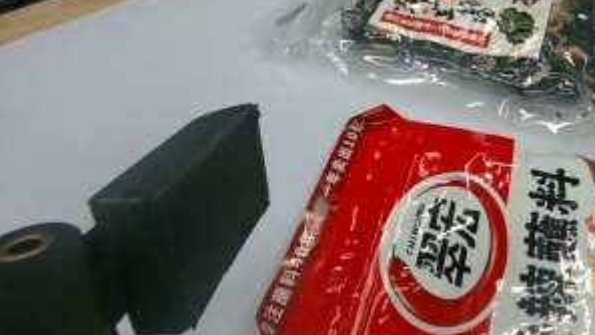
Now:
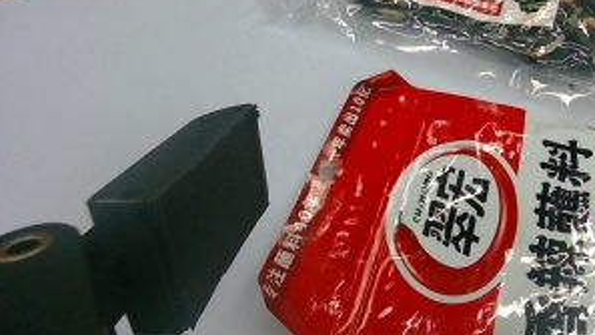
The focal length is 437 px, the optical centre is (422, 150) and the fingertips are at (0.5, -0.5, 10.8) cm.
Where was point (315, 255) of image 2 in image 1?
[311, 291]
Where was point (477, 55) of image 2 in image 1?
[467, 86]
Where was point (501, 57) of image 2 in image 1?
[490, 88]
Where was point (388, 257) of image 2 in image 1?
[382, 290]
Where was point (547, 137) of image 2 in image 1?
[536, 166]
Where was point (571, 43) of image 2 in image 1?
[558, 73]
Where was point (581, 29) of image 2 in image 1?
[567, 58]
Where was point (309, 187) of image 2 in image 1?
[305, 223]
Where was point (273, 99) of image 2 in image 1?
[270, 134]
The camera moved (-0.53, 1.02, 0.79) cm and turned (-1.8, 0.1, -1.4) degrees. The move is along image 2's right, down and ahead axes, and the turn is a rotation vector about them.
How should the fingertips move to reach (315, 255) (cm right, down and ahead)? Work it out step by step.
In image 1: (311, 291)
Lens distortion: small
Corrected for the turn = (311, 291) rotated by (1.8, -0.1, 1.4) degrees = (308, 273)
Shift in y = 273 - 255 = 18 px
Pixels from centre = 273 - 150 = 123 px
Depth = (focal length * move down - pixels from centre * move ahead) / shift = (437 * 1.02 - 123 * 0.79) / 18 = (445.74 - 97.17) / 18 = 348.57 / 18 = 19.4 cm
Right of the camera = (x - centre x) * depth / focal length = (315 - 422) * 19.4 / 437 = -4.8 cm
Down from the camera = (y - centre y) * depth / focal length = (255 - 150) * 19.4 / 437 = 4.7 cm
From the fingertips = (right, down, depth) - fingertips = (-4.8, 4.7, 19.4) - (0.5, -0.5, 10.8) = (-5.3, 5.2, 8.6) cm
Between the fingers? no
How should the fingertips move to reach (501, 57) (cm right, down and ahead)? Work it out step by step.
In image 1: (490, 88)
Lens distortion: small
Corrected for the turn = (490, 88) rotated by (1.8, -0.1, 1.4) degrees = (491, 76)
Shift in y = 76 - 57 = 19 px
Pixels from centre = 76 - 150 = -74 px
Depth = (focal length * move down - pixels from centre * move ahead) / shift = (437 * 1.02 - (-74) * 0.79) / 19 = (445.74 - (-58.46)) / 19 = 504.2 / 19 = 26.5 cm
Right of the camera = (x - centre x) * depth / focal length = (501 - 422) * 26.5 / 437 = 4.8 cm
Down from the camera = (y - centre y) * depth / focal length = (57 - 150) * 26.5 / 437 = -5.6 cm
From the fingertips = (right, down, depth) - fingertips = (4.8, -5.6, 26.5) - (0.5, -0.5, 10.8) = (4.3, -5.1, 15.7) cm
Between the fingers? no
